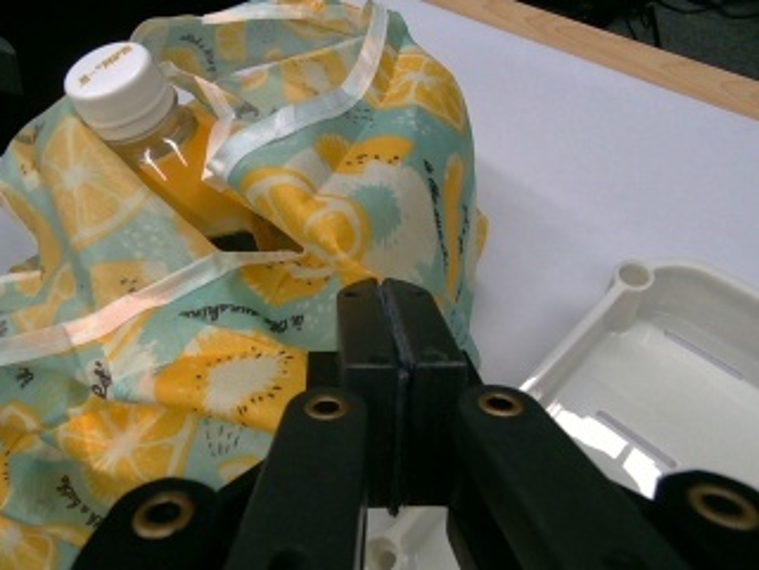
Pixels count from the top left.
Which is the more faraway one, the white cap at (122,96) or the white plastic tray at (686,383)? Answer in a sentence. Measured from the camera, the farther of the white cap at (122,96) and the white plastic tray at (686,383) is the white plastic tray.
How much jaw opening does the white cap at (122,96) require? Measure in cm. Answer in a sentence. Edge to edge, the white cap at (122,96) spans 3 cm.
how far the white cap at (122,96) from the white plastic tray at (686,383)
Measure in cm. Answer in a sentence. The direct distance between the white cap at (122,96) and the white plastic tray at (686,383) works out to 26 cm.
